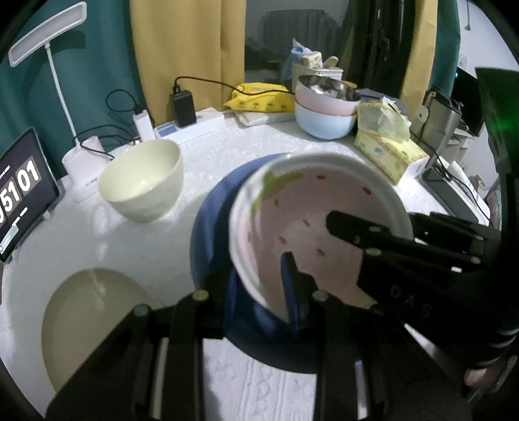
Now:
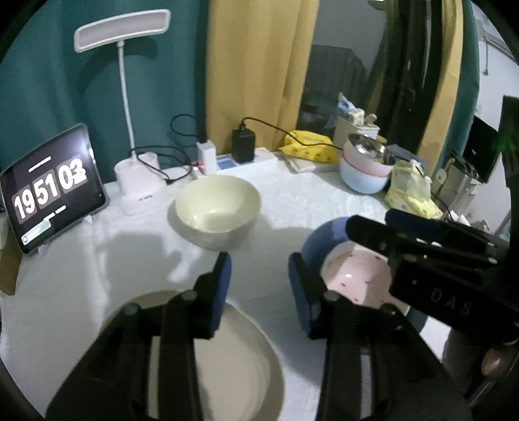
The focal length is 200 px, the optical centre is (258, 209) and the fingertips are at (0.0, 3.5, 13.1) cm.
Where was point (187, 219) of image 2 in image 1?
[113, 194]
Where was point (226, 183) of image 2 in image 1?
[152, 149]
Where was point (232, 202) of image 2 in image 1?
[161, 168]
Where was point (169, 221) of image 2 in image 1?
[106, 200]
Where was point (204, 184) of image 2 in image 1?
[131, 154]
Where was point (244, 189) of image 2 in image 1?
[171, 151]
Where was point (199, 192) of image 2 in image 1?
[127, 164]
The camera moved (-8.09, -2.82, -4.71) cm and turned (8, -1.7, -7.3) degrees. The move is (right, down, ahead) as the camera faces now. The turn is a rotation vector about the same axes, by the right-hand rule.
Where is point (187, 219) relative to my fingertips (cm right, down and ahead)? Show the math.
Same point in image 1: (113, 194)
Lens distortion: too large to triangulate
Depth ≈ 27.7 cm
Right of the camera ≈ -10.2 cm
Down from the camera ≈ 1.5 cm
Offset = (right, down, depth) − fingertips = (-10.2, 1.5, 27.7) − (0.0, 3.5, 13.1) = (-10.2, -2.0, 14.6) cm
Between the fingers? no
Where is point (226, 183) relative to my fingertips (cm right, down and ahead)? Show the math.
Same point in image 1: (152, 149)
Lens distortion: too large to triangulate
Depth ≈ 31.0 cm
Right of the camera = (x − centre x) × depth ÷ focal length = (226 − 258) × 31.0 ÷ 200 = -5.0 cm
Down from the camera = (y − centre y) × depth ÷ focal length = (183 − 209) × 31.0 ÷ 200 = -4.0 cm
Offset = (right, down, depth) − fingertips = (-5.0, -4.0, 31.0) − (0.0, 3.5, 13.1) = (-5.0, -7.5, 17.9) cm
Between the fingers? no
